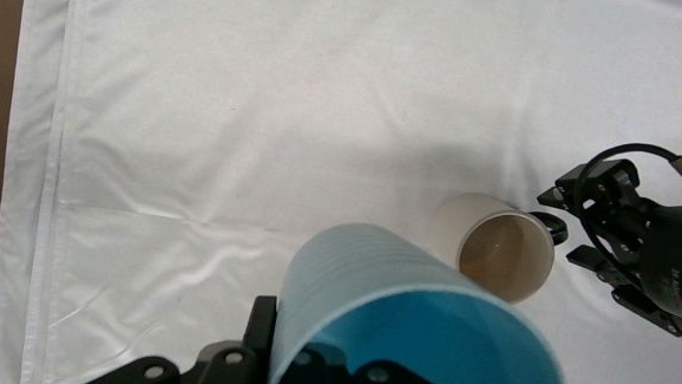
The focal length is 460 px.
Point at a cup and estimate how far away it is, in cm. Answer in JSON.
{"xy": [499, 246], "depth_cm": 48.5}
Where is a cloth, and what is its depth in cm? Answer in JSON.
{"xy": [266, 60], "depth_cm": 45.5}
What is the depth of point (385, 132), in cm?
47.6
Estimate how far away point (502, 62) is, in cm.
47.2
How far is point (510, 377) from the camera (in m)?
0.14
